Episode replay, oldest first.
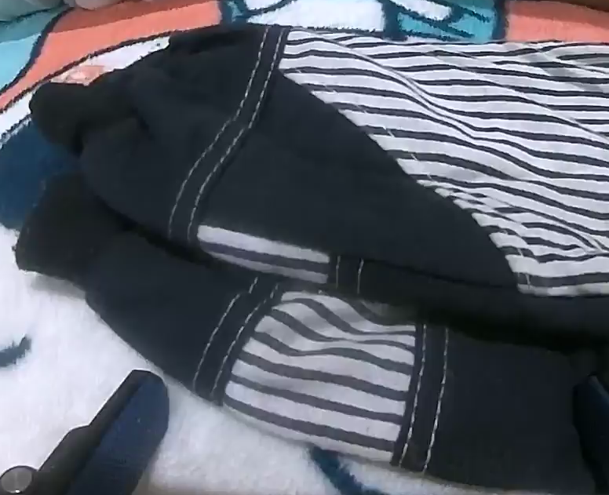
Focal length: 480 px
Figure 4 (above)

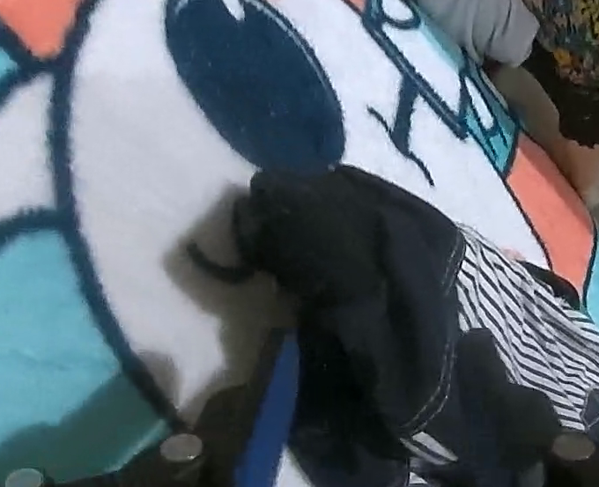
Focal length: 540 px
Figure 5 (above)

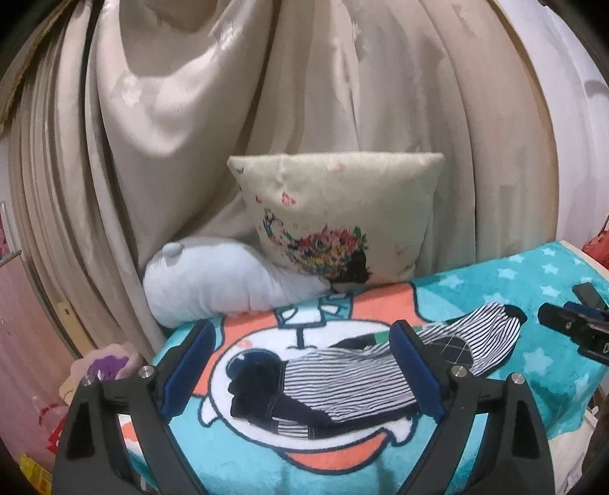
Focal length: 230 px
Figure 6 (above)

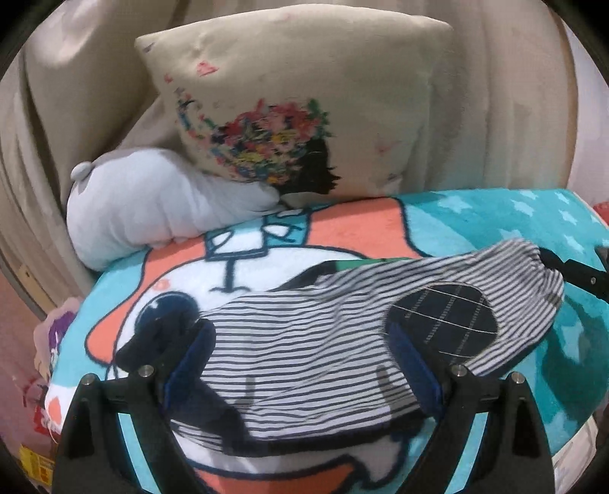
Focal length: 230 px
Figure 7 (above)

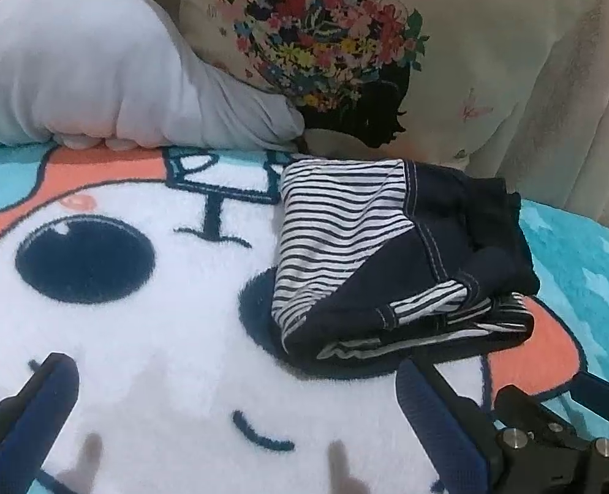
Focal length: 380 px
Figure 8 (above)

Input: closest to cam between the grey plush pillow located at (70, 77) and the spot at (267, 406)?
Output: That's the spot at (267, 406).
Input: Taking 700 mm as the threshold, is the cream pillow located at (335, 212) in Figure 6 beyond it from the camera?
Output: No
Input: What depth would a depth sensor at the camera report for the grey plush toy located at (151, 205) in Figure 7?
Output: 284 mm from the camera.
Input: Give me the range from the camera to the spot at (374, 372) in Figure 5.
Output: The camera is 161 mm from the spot at (374, 372) in Figure 5.
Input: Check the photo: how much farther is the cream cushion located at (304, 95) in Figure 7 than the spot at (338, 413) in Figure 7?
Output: 71 mm, approximately.
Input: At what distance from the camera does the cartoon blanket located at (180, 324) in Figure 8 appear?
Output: Approximately 199 mm.
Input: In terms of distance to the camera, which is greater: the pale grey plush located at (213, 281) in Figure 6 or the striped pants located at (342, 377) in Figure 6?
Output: The farther one is the pale grey plush.
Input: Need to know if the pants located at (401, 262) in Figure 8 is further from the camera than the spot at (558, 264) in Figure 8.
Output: No
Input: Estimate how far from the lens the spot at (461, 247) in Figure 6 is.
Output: 459 mm, roughly.
